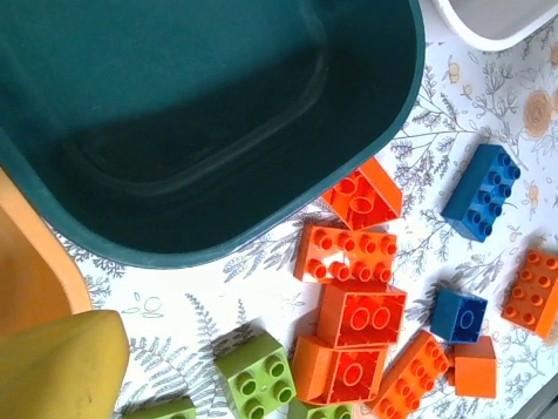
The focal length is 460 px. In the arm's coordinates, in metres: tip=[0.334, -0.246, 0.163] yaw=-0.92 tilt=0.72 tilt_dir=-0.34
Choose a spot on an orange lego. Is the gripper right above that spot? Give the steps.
Orange lego: pixel (544, 276)
Spot straight below the gripper: (216, 247)
Gap right in the image ≈ 0.282 m
Gap up in the image ≈ -0.083 m
Image right, in the arm's axes = (cos(yaw), sin(yaw)) = (cos(-0.92), sin(-0.92)) = (0.606, -0.796)
Image up, in the arm's axes = (-sin(yaw), cos(yaw)) = (0.796, 0.606)
Move = gap right · image right + gap up · image up = 0.282 · (0.606, -0.796) + (-0.083) · (0.796, 0.606) = (0.105, -0.275) m
New position = tip + move = (0.334, -0.246) + (0.105, -0.275) = (0.439, -0.521) m
Length of the move = √(0.105² + (-0.275)²) = 0.294 m
Lined up (within 0.02 m)? 0.294 ≥ 0.02, so no
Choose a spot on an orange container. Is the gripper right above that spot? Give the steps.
Orange container: pixel (24, 282)
Spot straight below the gripper: (216, 247)
Gap right in the image ≈ -0.057 m
Gap up in the image ≈ -0.017 m
Image right, in the arm's axes = (cos(yaw), sin(yaw)) = (cos(-0.92), sin(-0.92)) = (0.606, -0.796)
Image up, in the arm's axes = (-sin(yaw), cos(yaw)) = (0.796, 0.606)
Move = gap right · image right + gap up · image up = -0.057 · (0.606, -0.796) + (-0.017) · (0.796, 0.606) = (-0.048, 0.035) m
New position = tip + move = (0.334, -0.246) + (-0.048, 0.035) = (0.286, -0.211) m
Length of the move = √((-0.048)² + 0.035²) = 0.059 m
Lined up (within 0.02 m)? 0.059 ≥ 0.02, so no
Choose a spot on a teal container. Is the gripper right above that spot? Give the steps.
Teal container: pixel (192, 48)
Spot straight below the gripper: (216, 247)
Gap right in the image ≈ 0.014 m (as if seen from straight overhead; perspective puts the point's pixel left of the landing spot)
Gap up in the image ≈ 0.078 m
Image right, in the arm's axes = (cos(yaw), sin(yaw)) = (cos(-0.92), sin(-0.92)) = (0.606, -0.796)
Image up, in the arm's axes = (-sin(yaw), cos(yaw)) = (0.796, 0.606)
Move = gap right · image right + gap up · image up = 0.014 · (0.606, -0.796) + 0.078 · (0.796, 0.606) = (0.071, 0.036) m
New position = tip + move = (0.334, -0.246) + (0.071, 0.036) = (0.405, -0.210) m
Length of the move = √(0.071² + 0.036²) = 0.080 m
Lined up (within 0.02 m)? 0.080 ≥ 0.02, so no
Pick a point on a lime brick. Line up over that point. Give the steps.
Lime brick: pixel (254, 371)
Spot straight below the gripper: (216, 247)
Gap right in the image ≈ 0.034 m
Gap up in the image ≈ -0.079 m
Image right, in the arm's axes = (cos(yaw), sin(yaw)) = (cos(-0.92), sin(-0.92)) = (0.606, -0.796)
Image up, in the arm's axes = (-sin(yaw), cos(yaw)) = (0.796, 0.606)
Move = gap right · image right + gap up · image up = 0.034 · (0.606, -0.796) + (-0.079) · (0.796, 0.606) = (-0.042, -0.075) m
New position = tip + move = (0.334, -0.246) + (-0.042, -0.075) = (0.292, -0.321) m
Length of the move = √((-0.042)² + (-0.075)²) = 0.086 m
Already lined up (within 0.02 m)? 0.086 ≥ 0.02, so no
